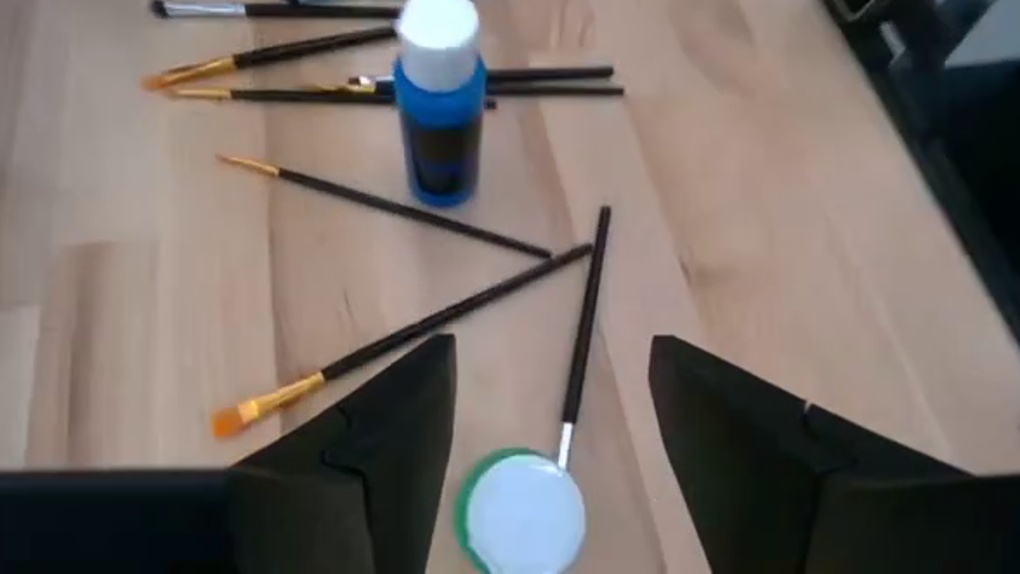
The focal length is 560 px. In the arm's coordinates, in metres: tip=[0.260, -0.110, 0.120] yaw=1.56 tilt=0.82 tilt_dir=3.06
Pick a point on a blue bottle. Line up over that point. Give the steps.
Blue bottle: pixel (438, 65)
Where the gripper would land: (508, 457)
Offset right in the image ≈ -0.030 m
Offset up in the image ≈ 0.106 m
Image right, in the arm's axes = (cos(yaw), sin(yaw)) = (cos(1.56), sin(1.56)) = (0.011, 1.000)
Image up, in the arm's axes = (-sin(yaw), cos(yaw)) = (-1.000, 0.011)
Move = offset right * image right + offset up * image up = -0.030 * (0.011, 1.000) + 0.106 * (-1.000, 0.011) = (-0.106, -0.029) m
Goal = tip + move = (0.260, -0.110) + (-0.106, -0.029) = (0.154, -0.139) m
Distance to move = sqrt((-0.106)^2 + (-0.029)^2) = 0.110 m
Lined up before the move (within 0.02 m)? 0.110 >= 0.02, so no
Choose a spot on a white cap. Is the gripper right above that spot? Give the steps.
White cap: pixel (438, 25)
Where the gripper would land: (508, 457)
Offset right in the image ≈ -0.030 m
Offset up in the image ≈ 0.115 m
Image right, in the arm's axes = (cos(yaw), sin(yaw)) = (cos(1.56), sin(1.56)) = (0.011, 1.000)
Image up, in the arm's axes = (-sin(yaw), cos(yaw)) = (-1.000, 0.011)
Move = offset right * image right + offset up * image up = -0.030 * (0.011, 1.000) + 0.115 * (-1.000, 0.011) = (-0.115, -0.029) m
Goal = tip + move = (0.260, -0.110) + (-0.115, -0.029) = (0.145, -0.139) m
Distance to move = sqrt((-0.115)^2 + (-0.029)^2) = 0.119 m
Lined up (within 0.02 m)? 0.119 >= 0.02, so no
